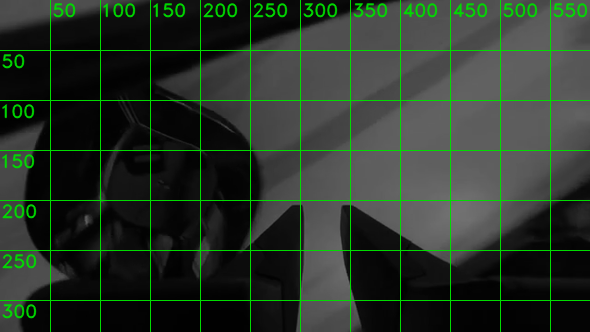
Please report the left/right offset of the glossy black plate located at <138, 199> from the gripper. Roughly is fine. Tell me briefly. Roughly 8cm left for the glossy black plate located at <138, 199>.
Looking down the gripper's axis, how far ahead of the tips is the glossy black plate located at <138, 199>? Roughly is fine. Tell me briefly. About 2cm along the axis.
